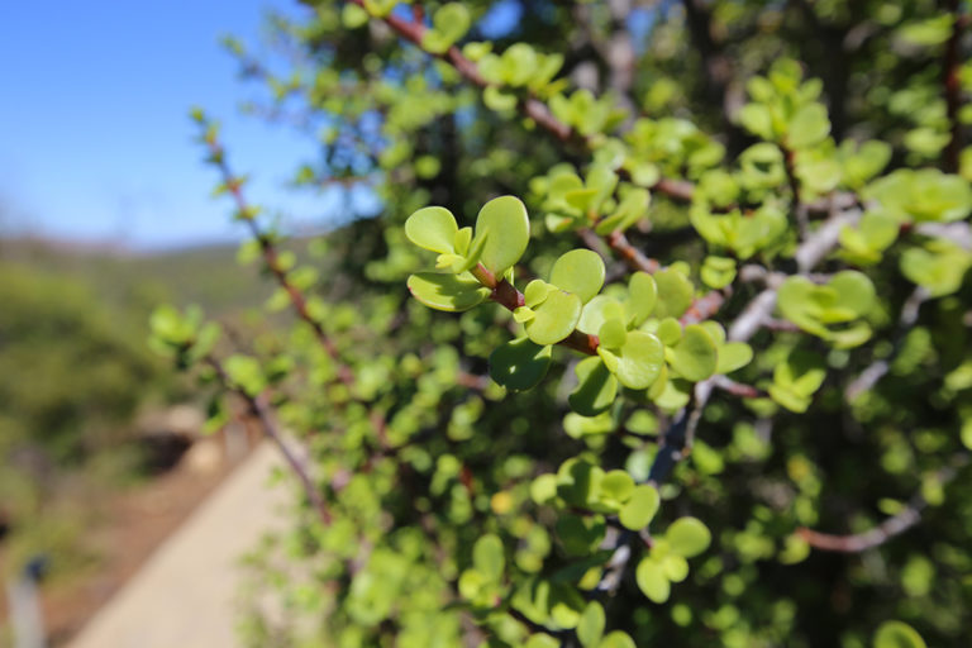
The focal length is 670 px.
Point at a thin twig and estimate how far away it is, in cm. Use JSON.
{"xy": [274, 258], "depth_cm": 30.4}
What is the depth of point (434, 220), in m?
0.122
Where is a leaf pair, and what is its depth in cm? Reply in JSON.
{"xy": [466, 251], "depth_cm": 12.1}
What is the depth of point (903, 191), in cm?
18.8
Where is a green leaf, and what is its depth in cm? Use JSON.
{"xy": [447, 291], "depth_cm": 11.8}
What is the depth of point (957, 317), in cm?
24.3
